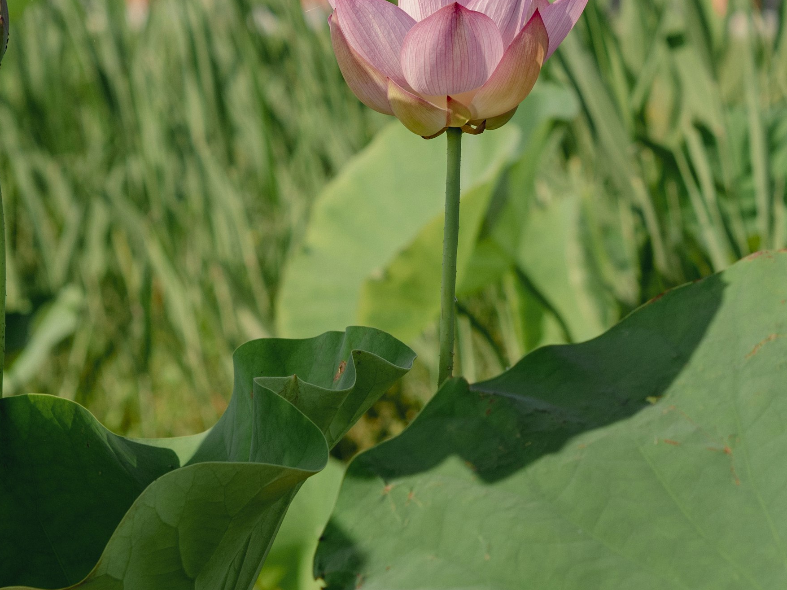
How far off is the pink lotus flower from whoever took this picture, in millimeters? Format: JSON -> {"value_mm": 1168}
